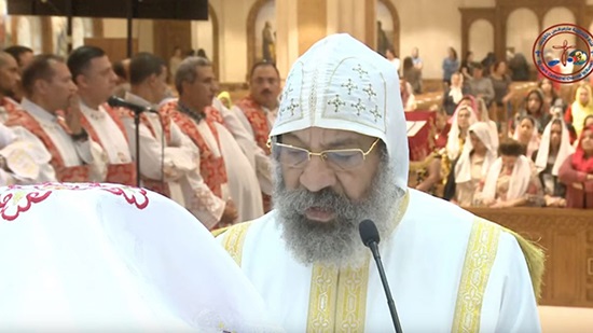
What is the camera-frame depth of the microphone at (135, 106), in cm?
655.7
